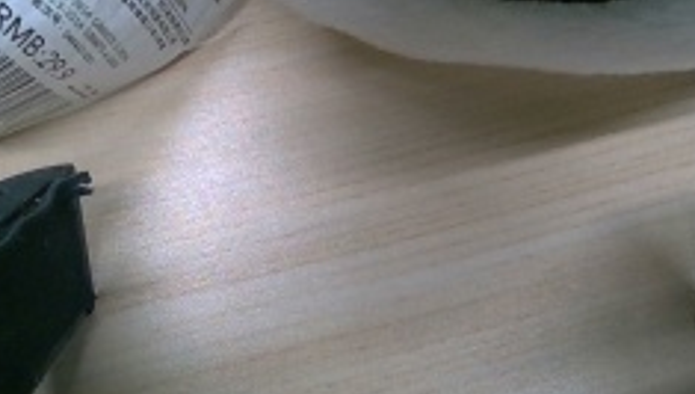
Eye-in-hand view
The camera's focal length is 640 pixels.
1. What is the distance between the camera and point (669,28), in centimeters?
6
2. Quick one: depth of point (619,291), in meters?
0.10
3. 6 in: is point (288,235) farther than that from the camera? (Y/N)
N
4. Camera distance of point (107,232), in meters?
0.10
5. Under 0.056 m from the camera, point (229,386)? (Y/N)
N
